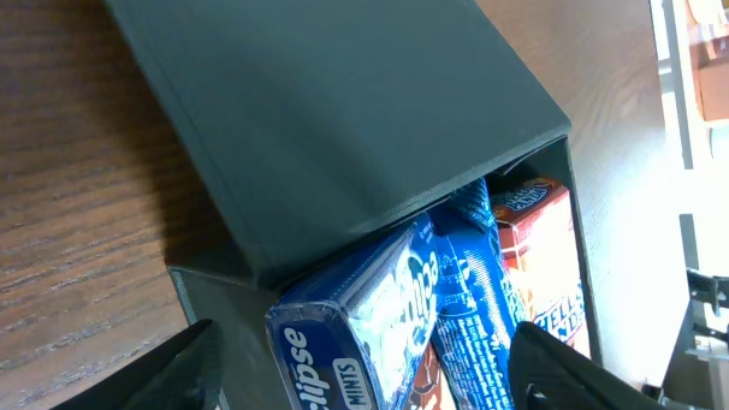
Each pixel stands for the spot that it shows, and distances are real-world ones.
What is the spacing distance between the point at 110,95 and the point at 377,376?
0.137 m

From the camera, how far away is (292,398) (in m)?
0.091

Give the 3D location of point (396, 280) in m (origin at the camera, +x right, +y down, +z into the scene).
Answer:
(0.009, 0.020, 0.106)

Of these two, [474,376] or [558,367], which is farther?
[474,376]

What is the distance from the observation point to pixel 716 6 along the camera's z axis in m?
1.020

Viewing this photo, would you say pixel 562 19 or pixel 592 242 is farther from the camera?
pixel 592 242

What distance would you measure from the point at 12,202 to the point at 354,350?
12.3 cm

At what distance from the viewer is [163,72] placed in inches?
4.13

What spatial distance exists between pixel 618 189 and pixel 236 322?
57.4cm

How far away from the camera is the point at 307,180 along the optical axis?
4.45 inches

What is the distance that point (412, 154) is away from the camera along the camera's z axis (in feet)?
0.463

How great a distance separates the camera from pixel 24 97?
12.7 cm

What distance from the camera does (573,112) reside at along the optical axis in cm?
43.7

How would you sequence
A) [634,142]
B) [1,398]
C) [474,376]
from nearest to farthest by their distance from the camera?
[1,398] → [474,376] → [634,142]

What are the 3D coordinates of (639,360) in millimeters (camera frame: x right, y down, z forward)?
(402, 227, 568)

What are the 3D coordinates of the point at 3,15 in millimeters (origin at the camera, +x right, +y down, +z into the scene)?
(-117, -61, 124)

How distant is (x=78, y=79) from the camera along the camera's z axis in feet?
0.449

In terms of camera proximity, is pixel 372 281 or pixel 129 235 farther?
pixel 129 235

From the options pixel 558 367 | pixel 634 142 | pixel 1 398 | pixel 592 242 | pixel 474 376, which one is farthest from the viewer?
pixel 634 142

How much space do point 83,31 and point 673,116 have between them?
1.207 metres

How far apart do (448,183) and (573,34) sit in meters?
0.414

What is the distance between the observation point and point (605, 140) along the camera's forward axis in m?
0.506

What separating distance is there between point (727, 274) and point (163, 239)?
3.544 metres
